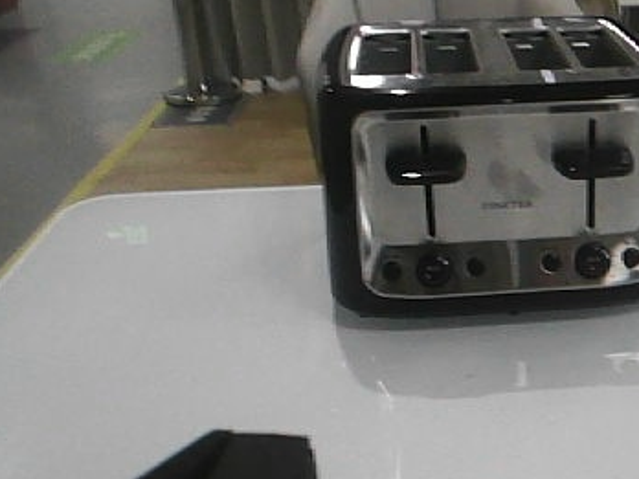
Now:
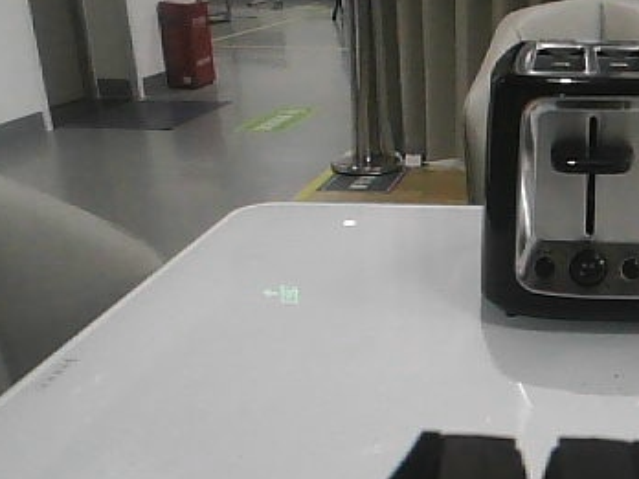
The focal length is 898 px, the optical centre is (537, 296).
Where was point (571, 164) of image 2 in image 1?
[407, 176]
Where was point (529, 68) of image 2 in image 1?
[355, 68]
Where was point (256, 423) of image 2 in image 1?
[116, 467]
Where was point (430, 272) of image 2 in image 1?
[279, 270]
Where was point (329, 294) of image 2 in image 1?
[176, 306]
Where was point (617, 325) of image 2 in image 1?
[467, 316]
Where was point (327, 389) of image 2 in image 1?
[185, 420]
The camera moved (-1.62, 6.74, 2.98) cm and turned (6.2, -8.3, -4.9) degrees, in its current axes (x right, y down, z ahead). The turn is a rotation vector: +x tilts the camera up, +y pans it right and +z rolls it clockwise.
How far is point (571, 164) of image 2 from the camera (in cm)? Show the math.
Same point in image 1: (407, 176)
Lens distortion: small
With the camera's turn undone = (407, 176) rotated by (-6.2, 8.3, 4.9) degrees = (545, 270)
Parallax in y = 270 − 164 = 106 px
Pixels from centre = 270 − 296 = -26 px
Depth = (focal length × move down − pixels from centre × move ahead) / parallax = (898 × 6.74 − (-26) × 2.98) / 106 = (6052.52 − (-77.48)) / 106 = 6130 / 106 = 57.8 cm
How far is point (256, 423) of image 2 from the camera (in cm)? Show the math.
Same point in image 1: (116, 467)
Lens distortion: small
With the camera's turn undone = (116, 467) rotated by (-6.2, 8.3, 4.9) degrees = (241, 527)
Parallax in y = 527 − 423 = 104 px
Pixels from centre = 527 − 296 = 231 px
Depth = (focal length × move down − pixels from centre × move ahead) / parallax = (898 × 6.74 − 231 × 2.98) / 104 = (6052.52 − 688.38) / 104 = 5364.14 / 104 = 51.6 cm
